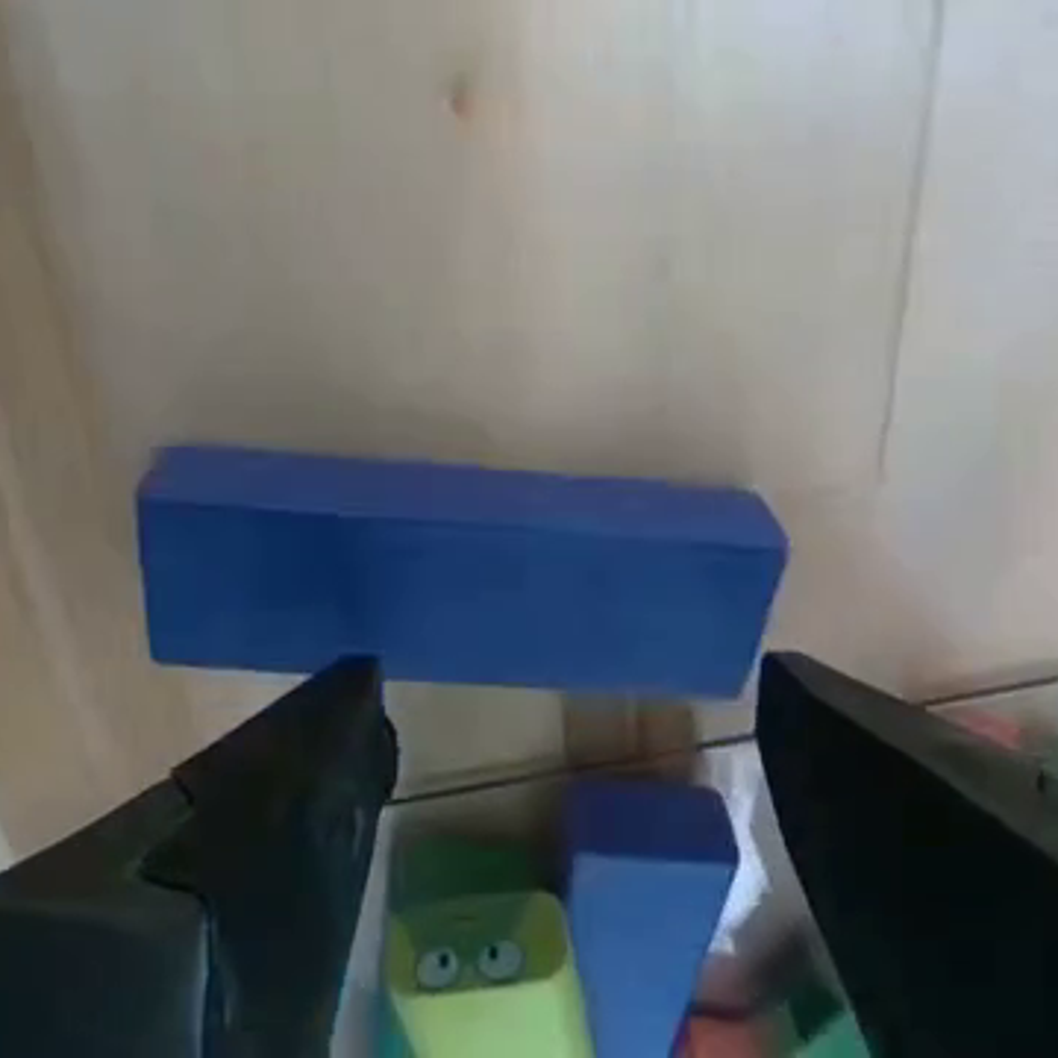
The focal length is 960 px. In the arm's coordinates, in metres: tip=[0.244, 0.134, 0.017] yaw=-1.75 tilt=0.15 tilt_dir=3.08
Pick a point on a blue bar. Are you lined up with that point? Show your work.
Blue bar: pixel (456, 574)
Going straight down, the gripper lands at: (582, 645)
Offset right in the image ≈ -0.015 m
Offset up in the image ≈ 0.010 m
Image right, in the arm's axes = (cos(yaw), sin(yaw)) = (cos(-1.75), sin(-1.75)) = (-0.178, -0.984)
Image up, in the arm's axes = (-sin(yaw), cos(yaw)) = (0.984, -0.178)
Move = offset right × image right + offset up × image up = -0.015 × (-0.178, -0.984) + 0.010 × (0.984, -0.178) = (0.013, 0.013) m
Goal = tip + move = (0.244, 0.134) + (0.013, 0.013) = (0.257, 0.147) m
Distance to move = √(0.013² + 0.013²) = 0.018 m
Lined up (within 0.02 m)? 0.018 < 0.02, so yes
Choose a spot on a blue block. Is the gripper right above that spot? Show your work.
Blue block: pixel (642, 880)
Going straight down, the gripper lands at: (582, 645)
Offset right in the image ≈ 0.010 m
Offset up in the image ≈ -0.039 m
Image right, in the arm's axes = (cos(yaw), sin(yaw)) = (cos(-1.75), sin(-1.75)) = (-0.178, -0.984)
Image up, in the arm's axes = (-sin(yaw), cos(yaw)) = (0.984, -0.178)
Move = offset right × image right + offset up × image up = 0.010 × (-0.178, -0.984) + (-0.039) × (0.984, -0.178) = (-0.040, -0.003) m
Goal = tip + move = (0.244, 0.134) + (-0.040, -0.003) = (0.204, 0.131) m
Distance to move = √((-0.040)² + (-0.003)²) = 0.040 m
Lined up (within 0.02 m)? 0.040 ≥ 0.02, so no
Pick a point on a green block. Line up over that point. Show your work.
Green block: pixel (480, 956)
Going straight down, the gripper lands at: (582, 645)
Offset right in the image ≈ -0.012 m
Offset up in the image ≈ -0.049 m
Image right, in the arm's axes = (cos(yaw), sin(yaw)) = (cos(-1.75), sin(-1.75)) = (-0.178, -0.984)
Image up, in the arm's axes = (-sin(yaw), cos(yaw)) = (0.984, -0.178)
Move = offset right × image right + offset up × image up = -0.012 × (-0.178, -0.984) + (-0.049) × (0.984, -0.178) = (-0.046, 0.021) m
Goal = tip + move = (0.244, 0.134) + (-0.046, 0.021) = (0.198, 0.155) m
Distance to move = √((-0.046)² + 0.021²) = 0.051 m
Already lined up (within 0.02 m)? 0.051 ≥ 0.02, so no
